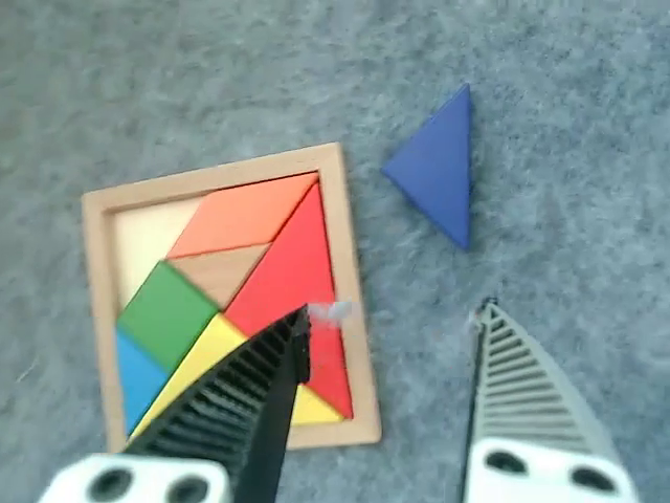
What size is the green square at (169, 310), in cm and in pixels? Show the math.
Actual span ≈ 3.6 cm
Edges: (142, 348), (190, 283)
Span in pixels = sqrt((190 - 142)^2 + (348 - 283)^2) = 81 px
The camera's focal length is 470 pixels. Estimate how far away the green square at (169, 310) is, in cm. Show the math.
Distance from the camera = focal length * actual span / span in pixels = 470 * 3.6 / 81 = 20.9 cm
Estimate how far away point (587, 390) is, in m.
0.18
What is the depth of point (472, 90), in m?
0.19
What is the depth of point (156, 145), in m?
0.22
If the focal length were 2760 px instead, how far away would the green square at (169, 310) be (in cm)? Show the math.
Distance from the camera = focal length * actual span / span in pixels = 2760 * 3.6 / 81 = 122.7 cm
